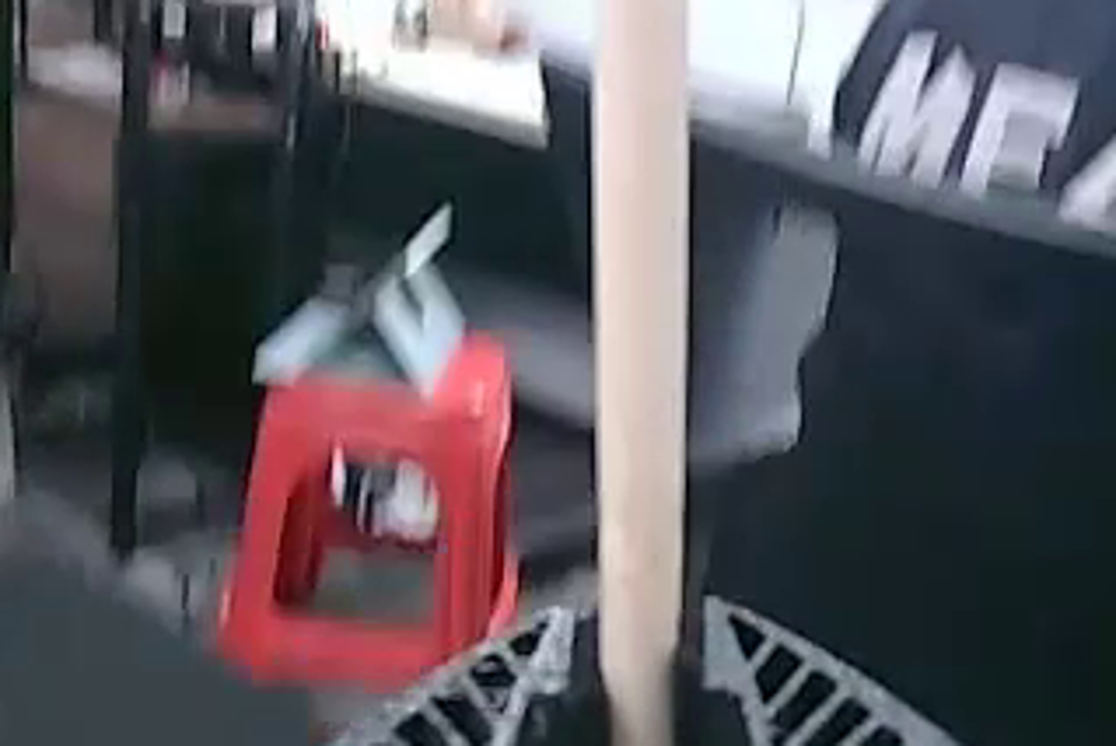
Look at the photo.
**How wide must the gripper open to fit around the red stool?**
0.21 m

